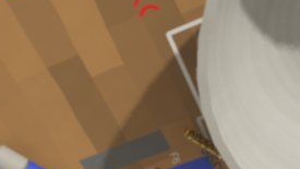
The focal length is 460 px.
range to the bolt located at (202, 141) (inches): 7.3
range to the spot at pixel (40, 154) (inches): 7.7
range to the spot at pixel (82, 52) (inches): 6.9
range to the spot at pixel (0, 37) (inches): 6.8
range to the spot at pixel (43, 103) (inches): 7.3
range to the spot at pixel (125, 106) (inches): 7.3
